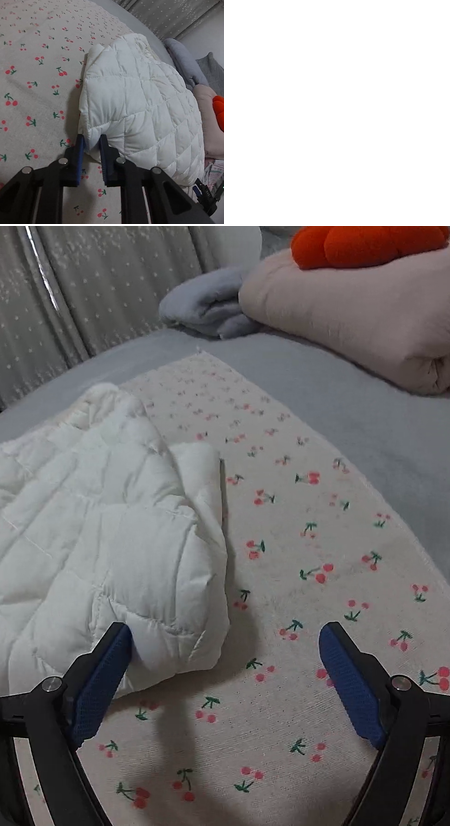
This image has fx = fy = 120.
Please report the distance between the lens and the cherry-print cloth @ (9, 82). The camera is 9.0cm from the cherry-print cloth @ (9, 82).
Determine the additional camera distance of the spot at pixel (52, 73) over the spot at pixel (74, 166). Just about 5.8cm.
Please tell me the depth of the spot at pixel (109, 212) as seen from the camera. Close to 11.3cm.
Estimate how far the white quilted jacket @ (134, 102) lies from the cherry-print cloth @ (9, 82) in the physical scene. roughly 14.7cm
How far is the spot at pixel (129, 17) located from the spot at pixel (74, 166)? About 101.9cm apart.
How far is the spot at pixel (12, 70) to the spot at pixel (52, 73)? Around 5.3cm.
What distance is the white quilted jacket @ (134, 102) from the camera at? Looks like 14.4cm.
